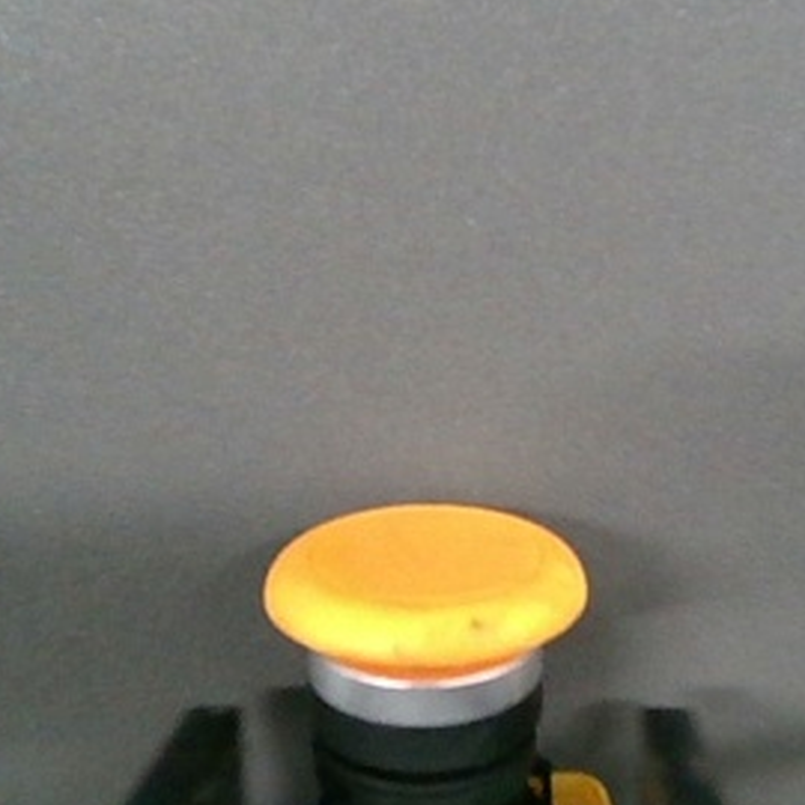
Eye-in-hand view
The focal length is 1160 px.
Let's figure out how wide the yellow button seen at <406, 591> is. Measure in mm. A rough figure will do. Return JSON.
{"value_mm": 39}
